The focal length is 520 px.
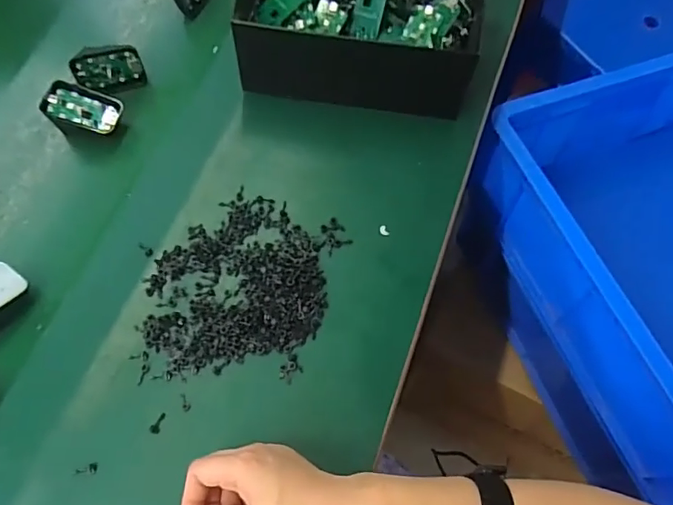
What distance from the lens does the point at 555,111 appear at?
0.625 m

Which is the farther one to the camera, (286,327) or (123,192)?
(123,192)

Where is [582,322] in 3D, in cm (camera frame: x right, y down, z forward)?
(27.2, 8.0, 57.1)

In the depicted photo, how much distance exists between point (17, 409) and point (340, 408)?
0.858 ft

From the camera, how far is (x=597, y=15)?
0.860m

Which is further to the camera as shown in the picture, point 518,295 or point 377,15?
point 518,295

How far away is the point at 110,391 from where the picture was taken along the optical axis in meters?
0.409

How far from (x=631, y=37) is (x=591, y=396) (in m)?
0.584

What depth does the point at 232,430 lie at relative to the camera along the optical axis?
409 millimetres

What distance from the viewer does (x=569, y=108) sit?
2.078ft

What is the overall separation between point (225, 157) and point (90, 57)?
0.170 metres

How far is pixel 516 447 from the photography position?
3.412ft

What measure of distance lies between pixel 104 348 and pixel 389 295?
0.814 ft

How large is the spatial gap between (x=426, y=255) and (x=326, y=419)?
17.2 centimetres

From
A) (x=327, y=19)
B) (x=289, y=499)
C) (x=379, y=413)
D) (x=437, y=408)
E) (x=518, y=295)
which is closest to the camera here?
(x=289, y=499)

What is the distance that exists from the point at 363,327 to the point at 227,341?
0.117 m

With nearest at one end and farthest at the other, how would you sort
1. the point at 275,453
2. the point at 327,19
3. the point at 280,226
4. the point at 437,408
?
the point at 275,453 → the point at 280,226 → the point at 327,19 → the point at 437,408

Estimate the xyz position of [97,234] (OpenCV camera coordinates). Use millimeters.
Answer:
(-225, -15, 485)

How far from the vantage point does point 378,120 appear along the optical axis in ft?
1.774

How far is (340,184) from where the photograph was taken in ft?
1.672

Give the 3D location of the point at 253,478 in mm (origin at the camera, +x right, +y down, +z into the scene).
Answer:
(-54, 147, 325)

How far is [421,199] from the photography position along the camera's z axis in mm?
502
